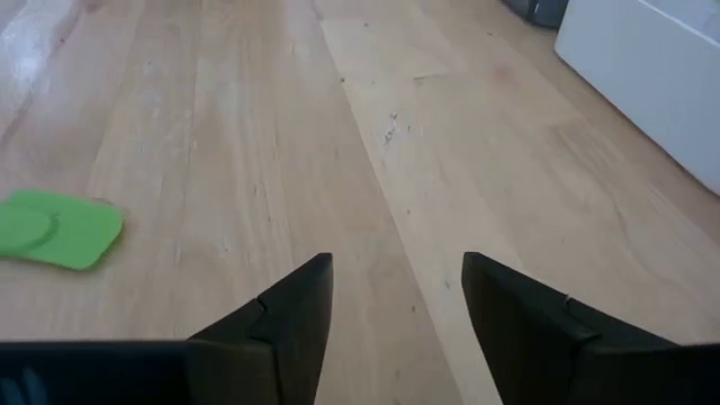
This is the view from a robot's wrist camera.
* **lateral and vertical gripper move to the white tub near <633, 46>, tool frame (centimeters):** right 15, then up 7
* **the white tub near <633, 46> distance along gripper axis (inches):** 5
